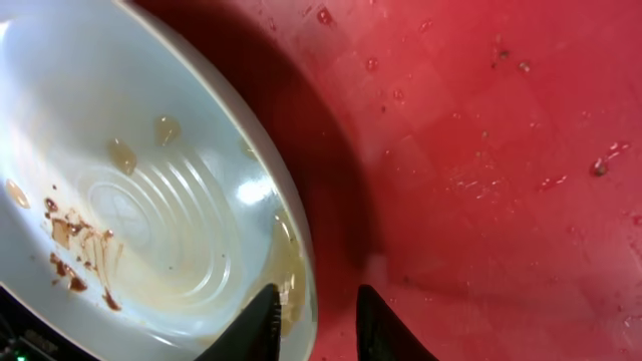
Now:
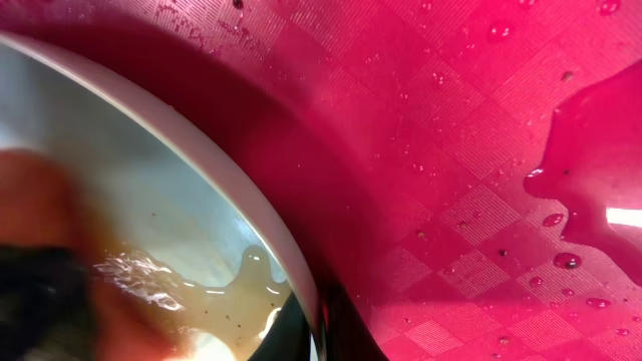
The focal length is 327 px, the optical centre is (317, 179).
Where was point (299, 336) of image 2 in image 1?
on the gripper
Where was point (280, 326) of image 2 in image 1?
on the gripper
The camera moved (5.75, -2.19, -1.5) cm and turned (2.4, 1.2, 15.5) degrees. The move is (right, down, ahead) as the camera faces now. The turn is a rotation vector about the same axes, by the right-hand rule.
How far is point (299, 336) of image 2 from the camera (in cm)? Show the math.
Same point in image 1: it moves with the camera, so can't triangulate
Depth: about 6.5 cm
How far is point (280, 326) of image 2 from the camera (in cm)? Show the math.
Same point in image 1: it moves with the camera, so can't triangulate
Depth: about 6.7 cm
